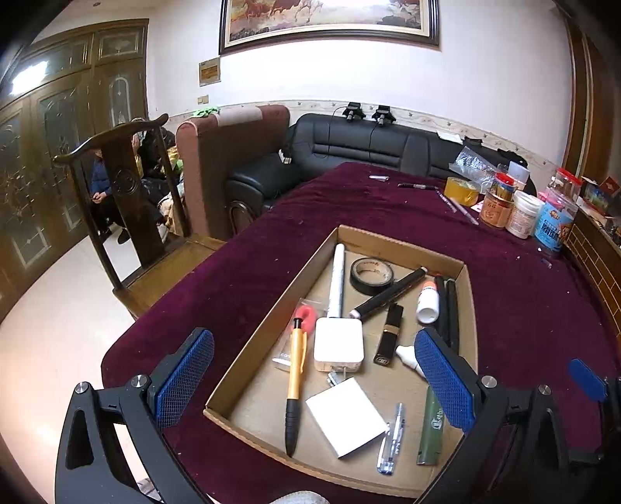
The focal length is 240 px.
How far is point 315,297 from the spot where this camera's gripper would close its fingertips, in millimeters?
149

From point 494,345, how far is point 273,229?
0.37 meters

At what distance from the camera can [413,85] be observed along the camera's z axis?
1203 millimetres

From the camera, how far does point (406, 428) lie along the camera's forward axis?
6.18 inches

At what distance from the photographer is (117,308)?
1.08 metres

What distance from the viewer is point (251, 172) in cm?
129.9

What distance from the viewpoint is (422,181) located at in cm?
65.0

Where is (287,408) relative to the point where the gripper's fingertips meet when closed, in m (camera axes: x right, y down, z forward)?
(-0.019, 0.084, 0.035)

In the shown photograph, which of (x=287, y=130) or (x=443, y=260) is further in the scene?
(x=287, y=130)

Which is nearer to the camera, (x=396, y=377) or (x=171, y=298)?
(x=396, y=377)

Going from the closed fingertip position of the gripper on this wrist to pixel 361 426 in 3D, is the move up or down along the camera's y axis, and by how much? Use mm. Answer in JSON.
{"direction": "down", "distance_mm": 87}

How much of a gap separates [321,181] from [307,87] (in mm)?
1474

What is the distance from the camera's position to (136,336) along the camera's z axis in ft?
0.69

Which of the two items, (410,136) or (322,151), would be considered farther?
(322,151)

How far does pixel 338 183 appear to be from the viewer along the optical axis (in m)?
0.57

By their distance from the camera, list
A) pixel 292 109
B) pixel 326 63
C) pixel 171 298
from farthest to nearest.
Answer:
pixel 292 109 → pixel 326 63 → pixel 171 298

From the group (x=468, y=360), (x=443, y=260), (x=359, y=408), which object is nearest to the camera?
(x=359, y=408)

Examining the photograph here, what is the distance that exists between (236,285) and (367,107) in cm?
168.3

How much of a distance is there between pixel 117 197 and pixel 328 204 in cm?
64.9

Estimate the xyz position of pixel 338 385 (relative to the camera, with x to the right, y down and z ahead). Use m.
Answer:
(0.021, 0.099, 0.170)

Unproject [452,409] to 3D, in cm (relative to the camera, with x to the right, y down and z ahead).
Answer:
(5.0, 5.3, 6.2)

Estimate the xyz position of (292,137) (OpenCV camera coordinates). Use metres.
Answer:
(-0.140, -0.892, 1.548)

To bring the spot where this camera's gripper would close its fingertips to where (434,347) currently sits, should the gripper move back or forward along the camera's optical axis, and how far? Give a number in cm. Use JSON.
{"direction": "back", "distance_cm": 4.6}

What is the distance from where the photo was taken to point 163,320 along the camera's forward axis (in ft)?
0.76

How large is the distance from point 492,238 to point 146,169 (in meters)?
1.88

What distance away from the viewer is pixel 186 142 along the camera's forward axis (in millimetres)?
1019

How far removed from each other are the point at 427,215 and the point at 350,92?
1470mm
